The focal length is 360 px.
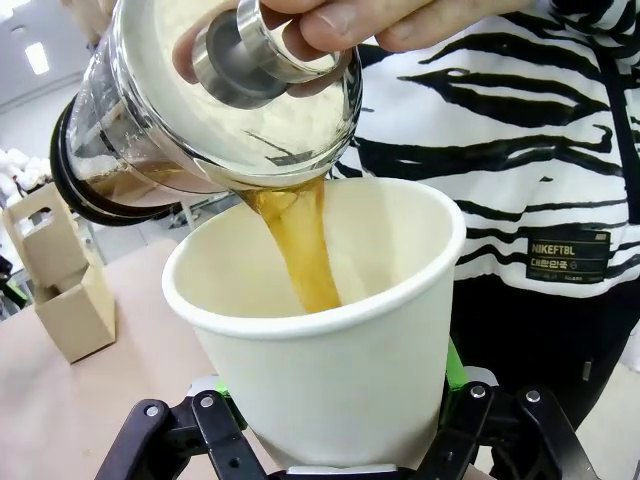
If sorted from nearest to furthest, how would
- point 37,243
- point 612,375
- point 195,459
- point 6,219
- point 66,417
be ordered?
point 195,459, point 66,417, point 6,219, point 37,243, point 612,375

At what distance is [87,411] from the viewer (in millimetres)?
306

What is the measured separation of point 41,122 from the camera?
14.767 ft

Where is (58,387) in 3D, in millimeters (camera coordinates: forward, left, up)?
(351, 332, -177)

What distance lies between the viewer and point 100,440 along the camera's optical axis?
267 millimetres

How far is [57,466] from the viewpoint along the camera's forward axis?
23.4 centimetres

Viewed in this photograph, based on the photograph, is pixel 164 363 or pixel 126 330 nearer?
pixel 164 363

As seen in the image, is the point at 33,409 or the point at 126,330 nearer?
the point at 33,409

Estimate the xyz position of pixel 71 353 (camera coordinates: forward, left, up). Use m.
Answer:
(0.393, 0.333, -0.142)

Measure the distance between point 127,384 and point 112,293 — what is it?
0.295 metres

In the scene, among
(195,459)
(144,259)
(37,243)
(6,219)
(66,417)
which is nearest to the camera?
(195,459)

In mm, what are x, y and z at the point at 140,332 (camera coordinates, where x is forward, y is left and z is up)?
(438, 241, -114)

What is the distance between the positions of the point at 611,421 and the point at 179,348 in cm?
134.0

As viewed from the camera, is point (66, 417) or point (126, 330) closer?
point (66, 417)

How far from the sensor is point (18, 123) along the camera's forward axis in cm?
422.9

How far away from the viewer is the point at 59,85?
4.543m

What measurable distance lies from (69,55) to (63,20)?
4.555 feet

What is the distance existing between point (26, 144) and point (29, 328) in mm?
6087

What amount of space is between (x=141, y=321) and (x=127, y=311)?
57mm

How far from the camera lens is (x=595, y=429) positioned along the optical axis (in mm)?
855

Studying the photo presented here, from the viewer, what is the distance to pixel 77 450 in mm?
255

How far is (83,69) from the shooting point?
14.801ft

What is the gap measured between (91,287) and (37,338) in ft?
0.728
